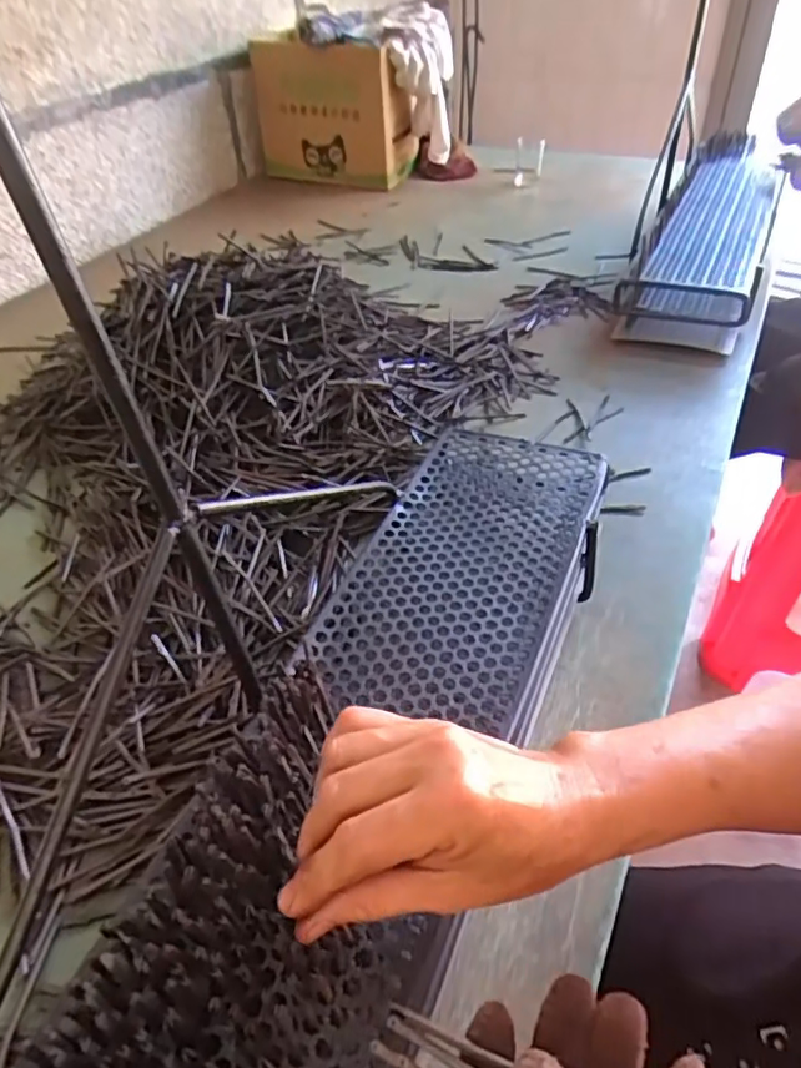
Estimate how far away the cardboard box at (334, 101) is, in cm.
139.9
